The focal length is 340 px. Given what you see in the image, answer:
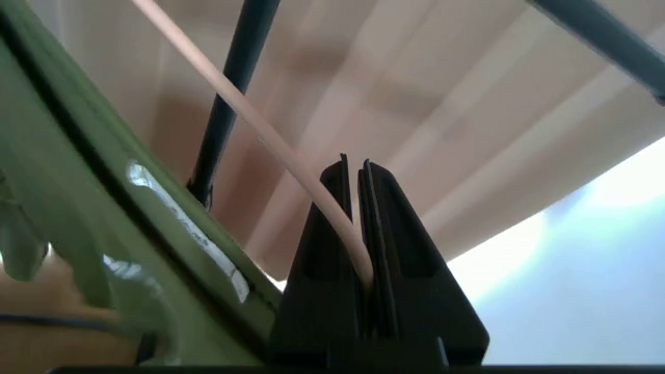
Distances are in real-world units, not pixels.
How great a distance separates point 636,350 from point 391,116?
607 mm

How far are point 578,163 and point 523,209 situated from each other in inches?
6.20

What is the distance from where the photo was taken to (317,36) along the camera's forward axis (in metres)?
0.460

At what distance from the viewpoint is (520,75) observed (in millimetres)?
549

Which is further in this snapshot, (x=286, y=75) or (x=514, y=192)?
(x=514, y=192)

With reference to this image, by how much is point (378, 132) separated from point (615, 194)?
474 millimetres

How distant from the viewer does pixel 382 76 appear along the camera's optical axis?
525 mm

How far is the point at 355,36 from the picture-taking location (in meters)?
0.465

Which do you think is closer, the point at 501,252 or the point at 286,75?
the point at 286,75

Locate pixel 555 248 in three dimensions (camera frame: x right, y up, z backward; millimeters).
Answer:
(490, -131, -723)

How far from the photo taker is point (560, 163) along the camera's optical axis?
0.678m

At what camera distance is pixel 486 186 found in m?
0.760

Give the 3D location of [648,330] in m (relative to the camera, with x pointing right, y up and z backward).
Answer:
(0.565, -0.251, -0.589)

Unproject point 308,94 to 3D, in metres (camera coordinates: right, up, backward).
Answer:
(-0.033, 0.151, -0.542)

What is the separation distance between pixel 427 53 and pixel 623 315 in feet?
1.976

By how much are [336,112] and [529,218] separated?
533 mm

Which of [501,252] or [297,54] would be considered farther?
[501,252]

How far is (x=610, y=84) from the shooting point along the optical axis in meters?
0.545

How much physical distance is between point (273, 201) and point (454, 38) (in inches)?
19.57

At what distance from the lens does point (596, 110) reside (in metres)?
0.583

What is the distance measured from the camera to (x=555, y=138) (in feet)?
2.102
